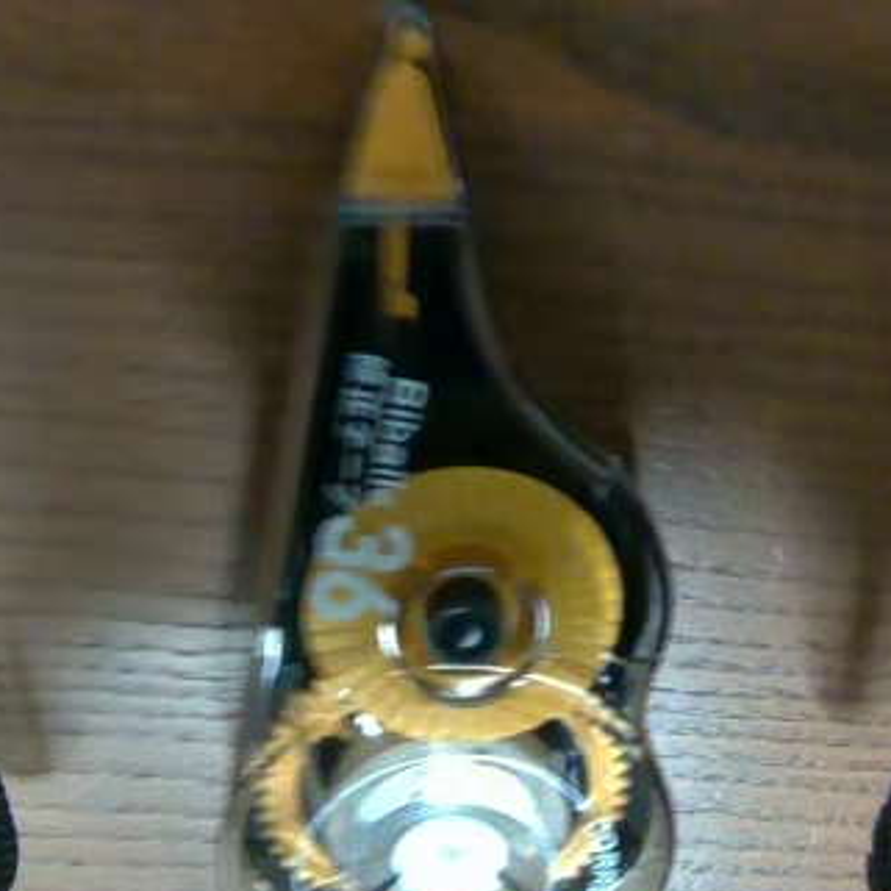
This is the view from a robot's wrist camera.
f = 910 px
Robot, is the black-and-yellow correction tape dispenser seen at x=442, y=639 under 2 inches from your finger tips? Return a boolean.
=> true
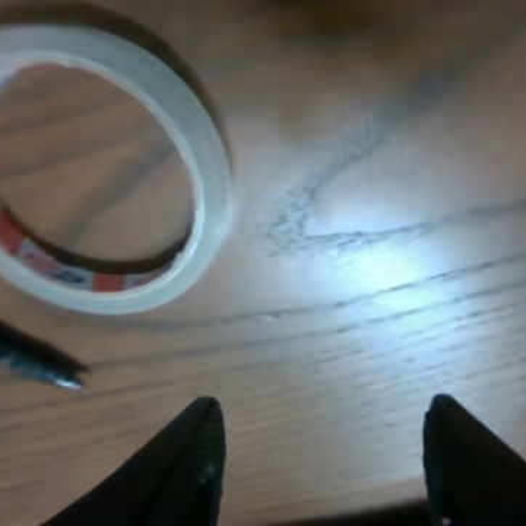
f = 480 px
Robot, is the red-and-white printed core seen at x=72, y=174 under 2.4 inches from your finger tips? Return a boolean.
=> false
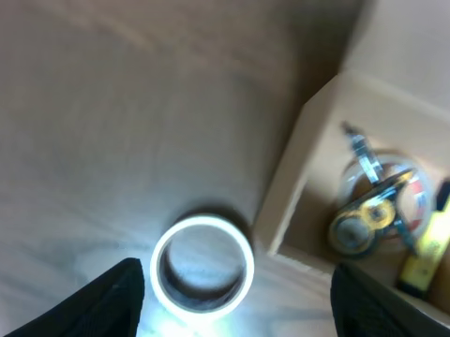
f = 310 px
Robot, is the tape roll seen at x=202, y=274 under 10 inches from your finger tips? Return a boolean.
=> true
